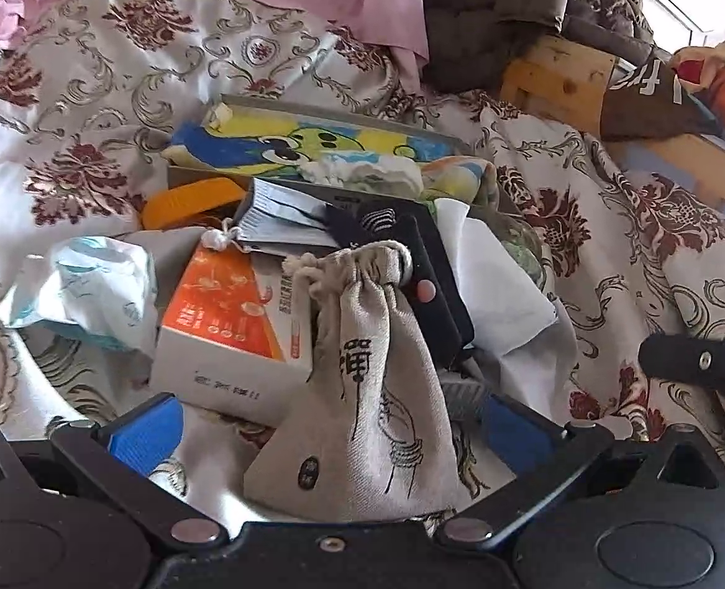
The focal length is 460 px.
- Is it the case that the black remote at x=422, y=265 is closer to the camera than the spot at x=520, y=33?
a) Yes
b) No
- a) Yes
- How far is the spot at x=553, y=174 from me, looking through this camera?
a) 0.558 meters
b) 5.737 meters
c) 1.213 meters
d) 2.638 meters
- a) 0.558 meters
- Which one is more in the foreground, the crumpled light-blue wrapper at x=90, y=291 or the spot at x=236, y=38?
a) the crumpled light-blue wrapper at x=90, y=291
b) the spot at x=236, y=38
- a) the crumpled light-blue wrapper at x=90, y=291
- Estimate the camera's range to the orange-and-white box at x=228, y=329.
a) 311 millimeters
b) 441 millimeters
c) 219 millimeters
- c) 219 millimeters
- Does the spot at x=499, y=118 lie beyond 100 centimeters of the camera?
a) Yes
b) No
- b) No
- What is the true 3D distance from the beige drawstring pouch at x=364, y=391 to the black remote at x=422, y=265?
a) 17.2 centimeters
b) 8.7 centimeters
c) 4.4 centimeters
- b) 8.7 centimeters
